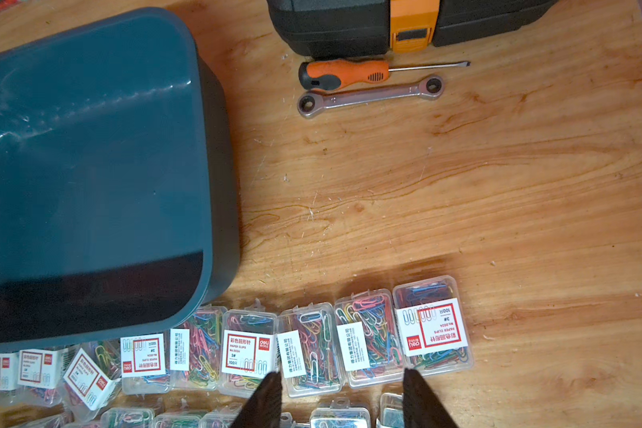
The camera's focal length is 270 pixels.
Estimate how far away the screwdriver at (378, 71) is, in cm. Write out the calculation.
True size ≈ 15.7 cm
Edges: (299, 78), (470, 63)
Apparent size = √((470 - 299)² + (78 - 63)²) = 172 px
Depth = focal length · true size / apparent size = 270 · 15.7 / 172 = 24.6 cm
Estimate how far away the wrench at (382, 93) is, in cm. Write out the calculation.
True size ≈ 14.0 cm
Edges: (297, 106), (443, 84)
Apparent size = √((443 - 297)² + (106 - 84)²) = 148 px
Depth = focal length · true size / apparent size = 270 · 14.0 / 148 = 25.5 cm
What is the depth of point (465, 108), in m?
0.245
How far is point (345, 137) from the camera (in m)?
0.262
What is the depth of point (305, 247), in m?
0.262
